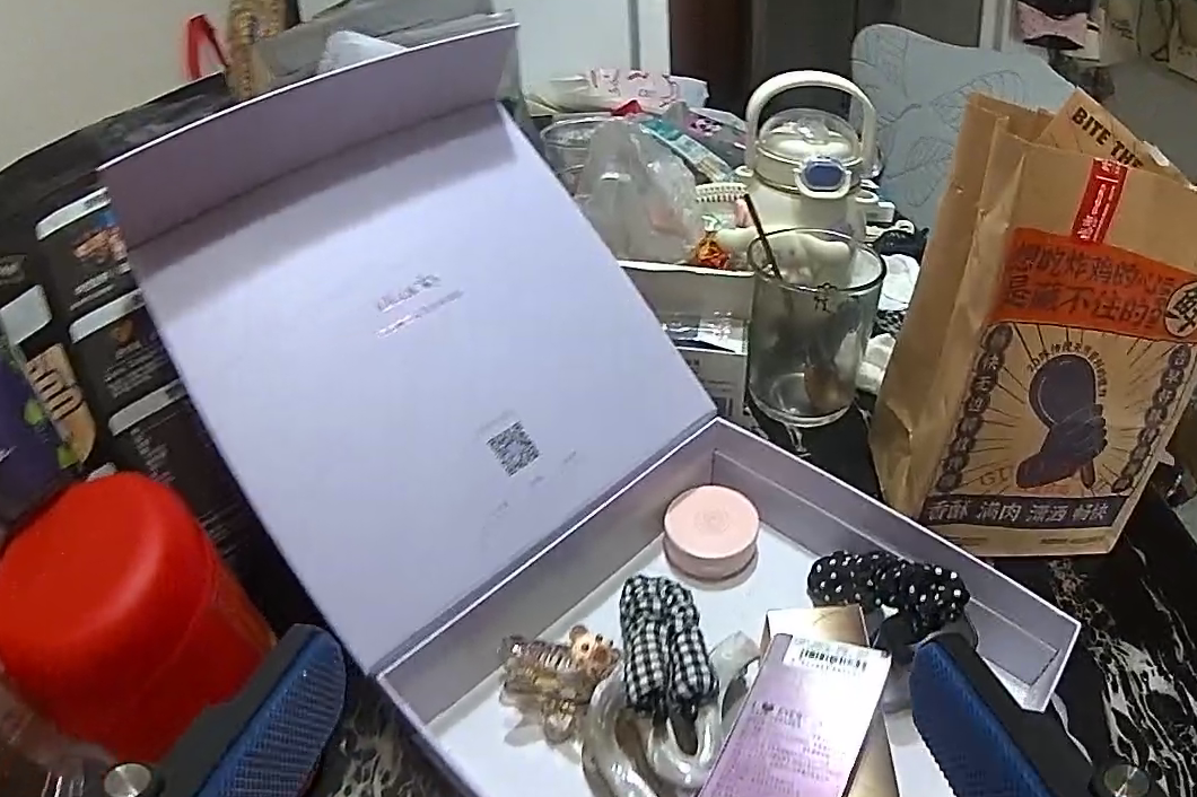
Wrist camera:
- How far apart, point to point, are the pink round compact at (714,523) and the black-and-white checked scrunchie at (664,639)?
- 9.3 centimeters
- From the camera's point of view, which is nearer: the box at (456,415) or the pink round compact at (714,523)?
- the box
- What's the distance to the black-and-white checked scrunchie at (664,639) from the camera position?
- 28.1 centimeters
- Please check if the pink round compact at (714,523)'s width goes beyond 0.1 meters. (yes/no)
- no
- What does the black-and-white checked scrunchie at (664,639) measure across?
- 3.4 centimeters
